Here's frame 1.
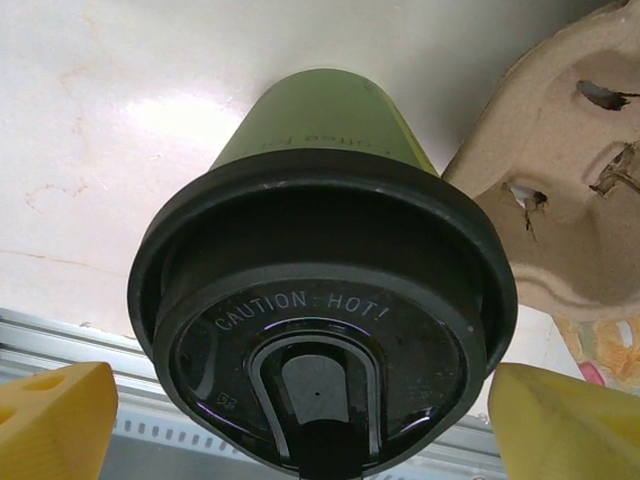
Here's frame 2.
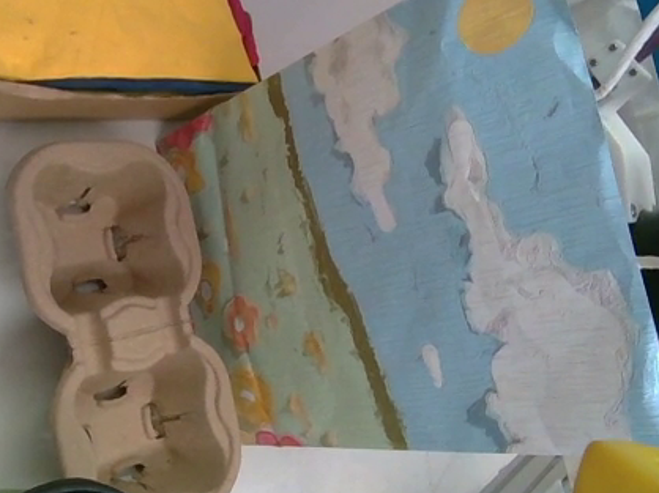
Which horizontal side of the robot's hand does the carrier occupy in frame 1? right
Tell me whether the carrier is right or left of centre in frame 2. left
